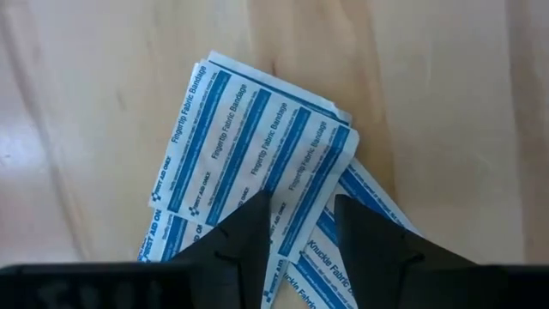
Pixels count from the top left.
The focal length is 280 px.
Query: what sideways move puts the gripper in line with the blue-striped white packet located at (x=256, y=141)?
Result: Left 0.7 in.
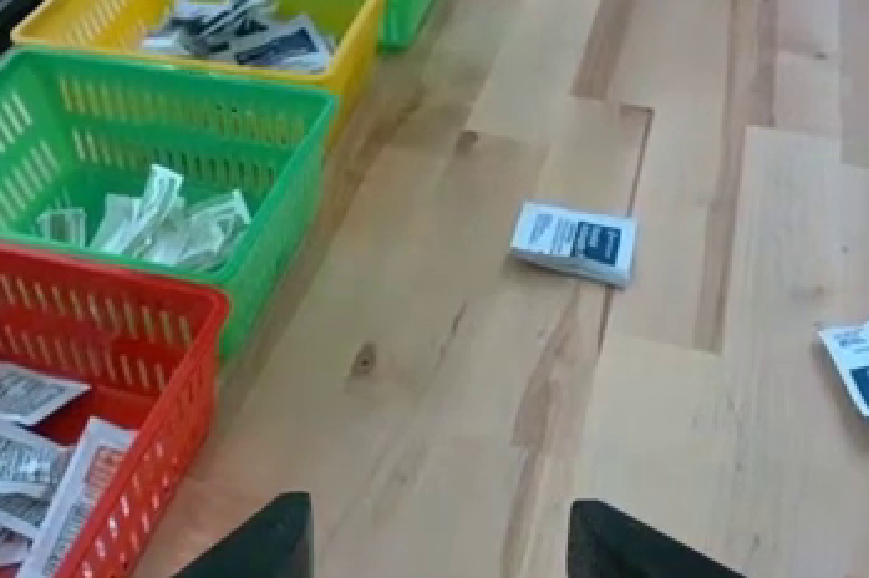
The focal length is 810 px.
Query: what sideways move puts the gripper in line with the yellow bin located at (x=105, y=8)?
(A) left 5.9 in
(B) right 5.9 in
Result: (A)
